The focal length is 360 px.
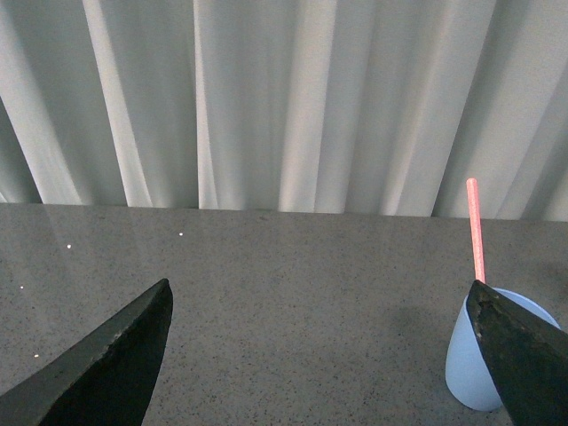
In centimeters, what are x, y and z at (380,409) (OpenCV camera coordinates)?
(9.4, 18.6, 34.1)

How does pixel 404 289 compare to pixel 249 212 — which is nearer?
pixel 404 289

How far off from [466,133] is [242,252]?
0.42 m

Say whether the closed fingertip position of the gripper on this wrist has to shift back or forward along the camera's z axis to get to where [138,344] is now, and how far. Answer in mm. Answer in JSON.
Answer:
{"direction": "back", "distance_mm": 22}

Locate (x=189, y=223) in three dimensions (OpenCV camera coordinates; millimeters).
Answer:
(-164, 9, 617)

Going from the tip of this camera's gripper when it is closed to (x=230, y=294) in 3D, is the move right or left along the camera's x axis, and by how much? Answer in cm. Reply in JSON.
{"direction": "left", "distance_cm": 8.0}

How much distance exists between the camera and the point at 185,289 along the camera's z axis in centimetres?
47.3

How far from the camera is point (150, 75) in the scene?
531mm

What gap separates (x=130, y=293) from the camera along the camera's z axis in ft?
1.52

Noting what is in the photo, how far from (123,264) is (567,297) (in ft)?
2.05

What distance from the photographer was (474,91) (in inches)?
21.43

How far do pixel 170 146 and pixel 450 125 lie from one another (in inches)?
18.15

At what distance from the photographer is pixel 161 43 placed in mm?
518

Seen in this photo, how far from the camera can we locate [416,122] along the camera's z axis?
55.0 cm

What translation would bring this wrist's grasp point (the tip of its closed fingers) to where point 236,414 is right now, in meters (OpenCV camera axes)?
(-0.054, 0.164, 0.232)

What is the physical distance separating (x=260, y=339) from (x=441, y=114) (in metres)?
0.42

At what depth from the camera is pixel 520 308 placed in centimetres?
8.5

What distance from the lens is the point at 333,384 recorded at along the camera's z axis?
0.36m

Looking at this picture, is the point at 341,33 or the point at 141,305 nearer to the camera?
the point at 141,305

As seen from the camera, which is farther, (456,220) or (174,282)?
(456,220)

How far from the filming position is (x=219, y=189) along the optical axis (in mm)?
627

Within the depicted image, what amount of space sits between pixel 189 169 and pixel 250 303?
11.98 inches

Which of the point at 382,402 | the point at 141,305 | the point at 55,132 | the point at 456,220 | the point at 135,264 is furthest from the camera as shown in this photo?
the point at 456,220

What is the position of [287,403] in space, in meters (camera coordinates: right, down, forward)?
(0.003, 0.181, 0.345)

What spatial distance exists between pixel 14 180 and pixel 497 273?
0.83m

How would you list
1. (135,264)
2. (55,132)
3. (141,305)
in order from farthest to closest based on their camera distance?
(55,132) → (135,264) → (141,305)

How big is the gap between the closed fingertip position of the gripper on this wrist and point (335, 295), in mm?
385
